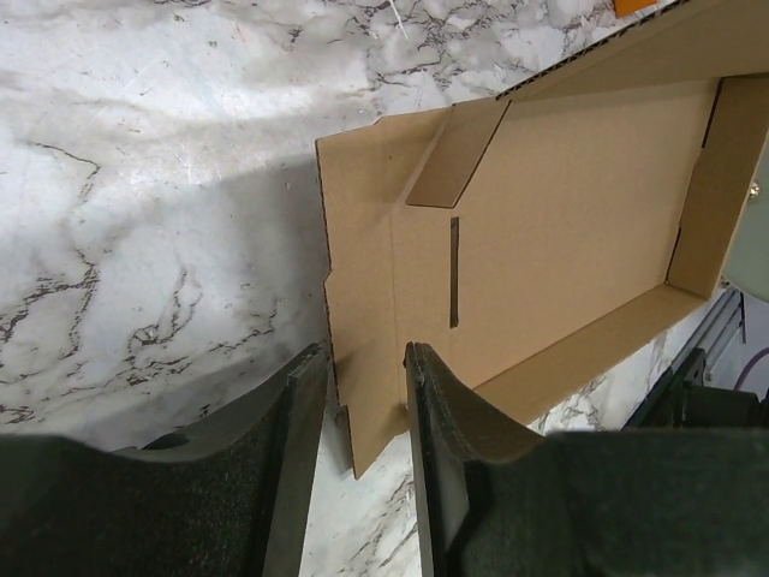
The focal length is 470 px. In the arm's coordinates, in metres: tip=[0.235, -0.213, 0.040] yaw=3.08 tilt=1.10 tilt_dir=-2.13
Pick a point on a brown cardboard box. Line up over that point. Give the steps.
Brown cardboard box: pixel (526, 231)
Going straight down, the gripper lands at: (346, 351)
Error right in the image ≈ 0.092 m
Error up in the image ≈ 0.048 m
Image right, in the arm's axes = (cos(yaw), sin(yaw)) = (cos(3.08), sin(3.08)) = (-0.998, 0.062)
Image up, in the arm's axes = (-sin(yaw), cos(yaw)) = (-0.062, -0.998)
Move = error right × image right + error up × image up = 0.092 × (-0.998, 0.062) + 0.048 × (-0.062, -0.998) = (-0.095, -0.042) m
New position = tip + move = (0.235, -0.213) + (-0.095, -0.042) = (0.140, -0.255) m
Length of the move = √((-0.095)² + (-0.042)²) = 0.104 m
Lined up to begin with (within 0.02 m)? 0.104 ≥ 0.02, so no
